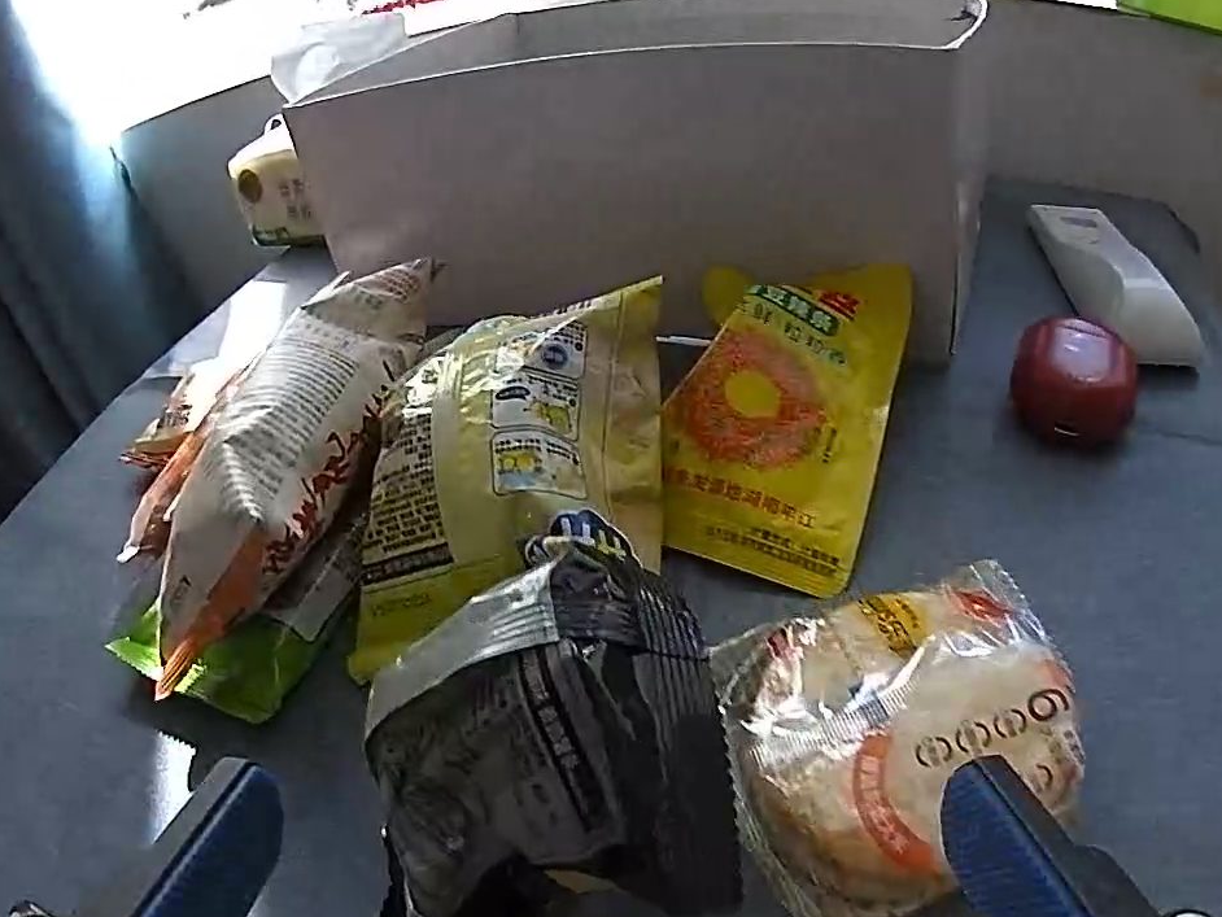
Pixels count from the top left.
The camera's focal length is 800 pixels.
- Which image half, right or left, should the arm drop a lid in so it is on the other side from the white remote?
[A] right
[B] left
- [B] left
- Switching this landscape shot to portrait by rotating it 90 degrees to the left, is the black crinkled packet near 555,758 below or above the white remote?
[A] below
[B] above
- [A] below
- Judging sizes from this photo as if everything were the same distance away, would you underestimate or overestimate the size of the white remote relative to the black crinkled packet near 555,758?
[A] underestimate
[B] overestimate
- [A] underestimate
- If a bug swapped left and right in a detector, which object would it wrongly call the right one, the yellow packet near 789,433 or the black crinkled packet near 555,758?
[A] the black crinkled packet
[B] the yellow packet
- [A] the black crinkled packet
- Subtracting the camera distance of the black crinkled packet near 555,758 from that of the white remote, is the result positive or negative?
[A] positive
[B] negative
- [A] positive
